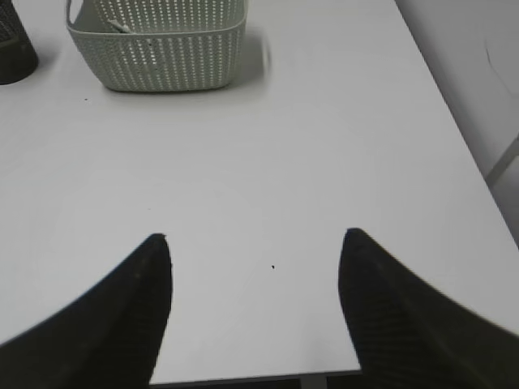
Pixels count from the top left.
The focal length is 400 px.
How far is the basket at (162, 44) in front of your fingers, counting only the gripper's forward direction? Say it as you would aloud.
Three hundred fifty-nine millimetres.
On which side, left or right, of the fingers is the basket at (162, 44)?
Left.
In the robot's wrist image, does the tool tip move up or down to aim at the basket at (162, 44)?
Up.
